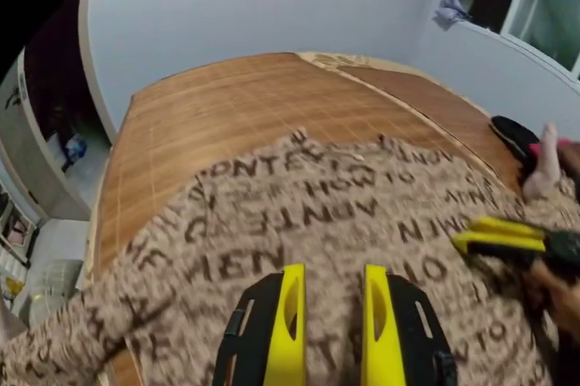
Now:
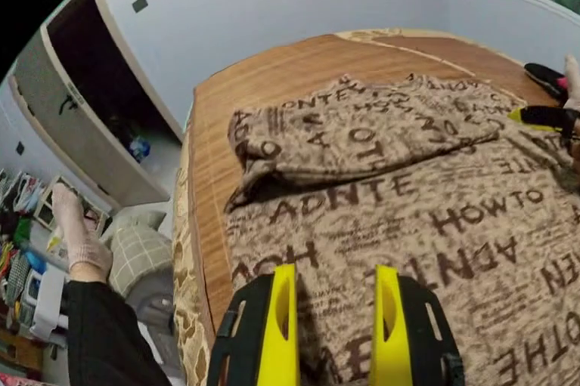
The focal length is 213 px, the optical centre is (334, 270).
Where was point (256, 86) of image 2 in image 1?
[192, 115]
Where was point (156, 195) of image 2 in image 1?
[79, 211]
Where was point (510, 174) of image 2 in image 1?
[477, 307]
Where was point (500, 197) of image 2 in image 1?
[464, 345]
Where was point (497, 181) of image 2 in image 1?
[463, 322]
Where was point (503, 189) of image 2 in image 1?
[468, 333]
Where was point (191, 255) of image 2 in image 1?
out of view
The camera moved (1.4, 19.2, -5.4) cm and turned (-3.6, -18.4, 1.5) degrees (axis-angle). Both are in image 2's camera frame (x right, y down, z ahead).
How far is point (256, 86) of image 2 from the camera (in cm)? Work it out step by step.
In image 1: (192, 115)
Lens distortion: too large to triangulate
Depth by eye ≈ 55.3 cm
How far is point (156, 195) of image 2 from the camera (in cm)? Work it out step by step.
In image 1: (79, 211)
Lens distortion: too large to triangulate
Depth by eye ≈ 135.3 cm
